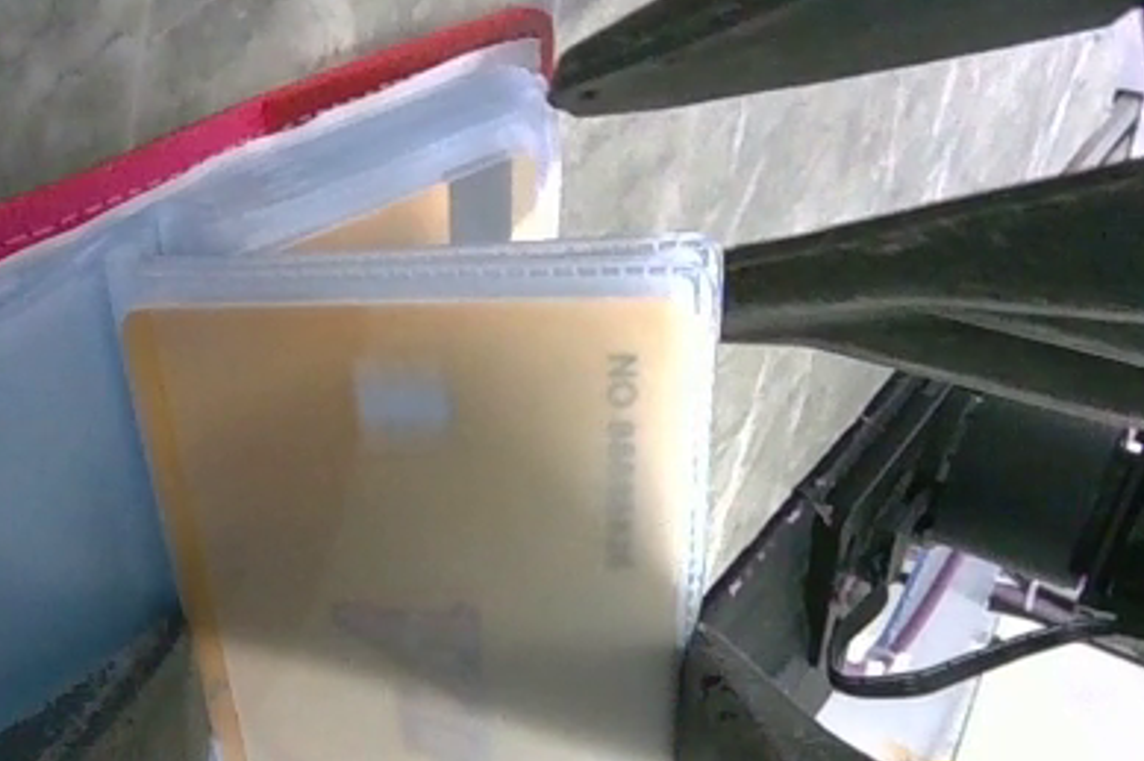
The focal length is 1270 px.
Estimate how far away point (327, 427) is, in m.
0.12
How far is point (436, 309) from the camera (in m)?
0.12
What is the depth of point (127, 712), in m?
0.11
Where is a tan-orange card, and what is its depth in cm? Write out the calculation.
Location: (436, 583)
Edge pixels: (180, 584), (698, 584)
Size in pixels = 698 - 180 = 518 px
True size: about 5.4 cm
Depth = focal length * true size / size in pixels = 1270 * 5.4 / 518 = 13.2 cm
